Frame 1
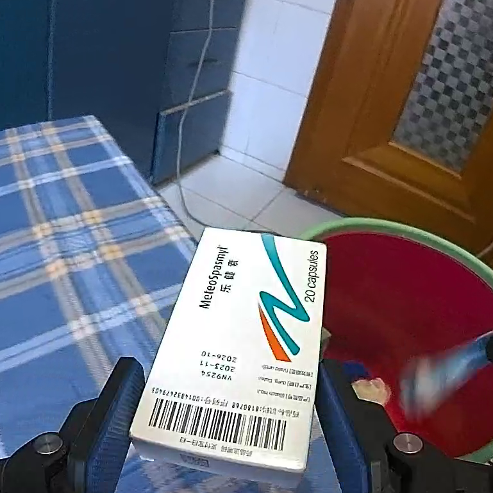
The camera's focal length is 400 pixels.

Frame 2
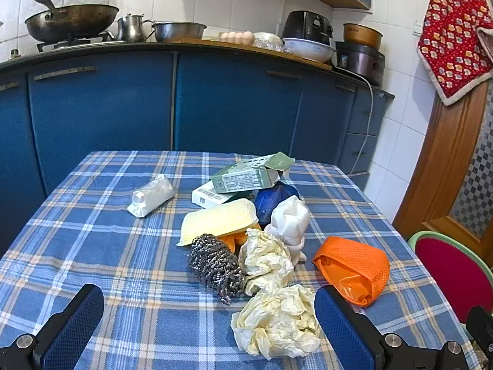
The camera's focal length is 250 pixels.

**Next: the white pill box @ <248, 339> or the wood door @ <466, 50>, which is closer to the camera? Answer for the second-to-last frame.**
The white pill box.

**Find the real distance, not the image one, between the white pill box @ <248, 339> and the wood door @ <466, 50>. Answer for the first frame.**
46.1 inches.

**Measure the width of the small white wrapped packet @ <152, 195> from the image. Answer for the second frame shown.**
1.4 inches.

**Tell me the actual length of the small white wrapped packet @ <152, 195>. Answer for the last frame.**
2.8 inches.

